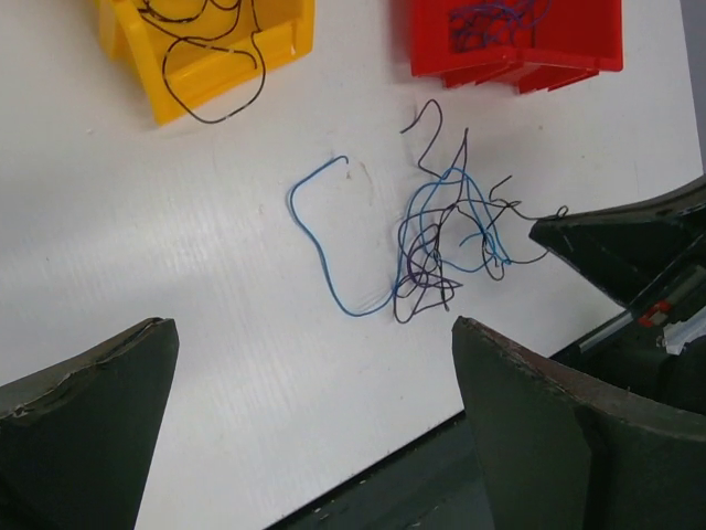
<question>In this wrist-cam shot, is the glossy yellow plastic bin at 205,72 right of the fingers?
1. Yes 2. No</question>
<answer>2</answer>
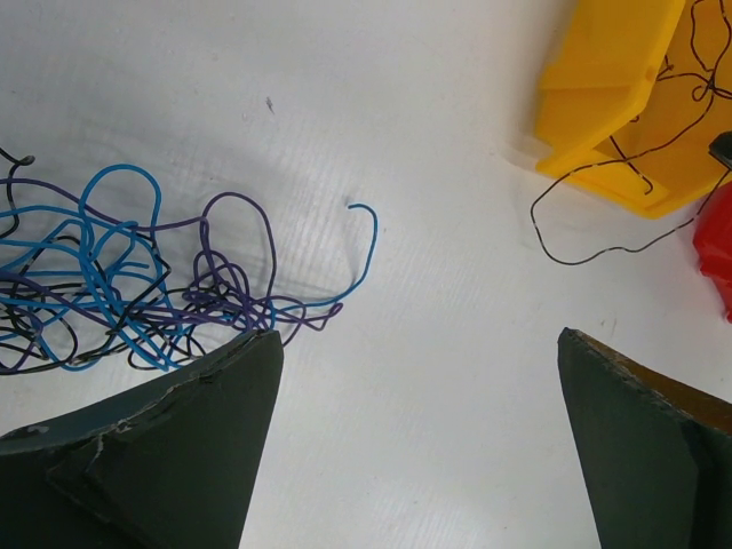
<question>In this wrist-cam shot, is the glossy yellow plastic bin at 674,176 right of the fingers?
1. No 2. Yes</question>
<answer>2</answer>
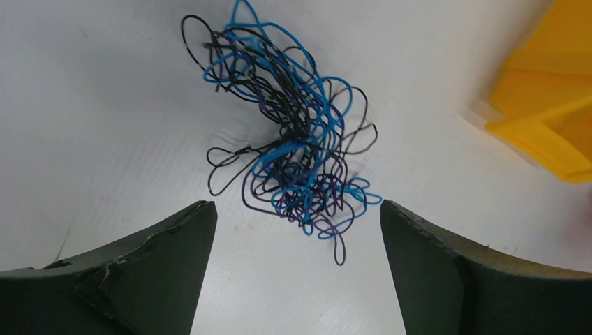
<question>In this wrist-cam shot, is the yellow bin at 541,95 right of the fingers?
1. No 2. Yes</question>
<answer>2</answer>
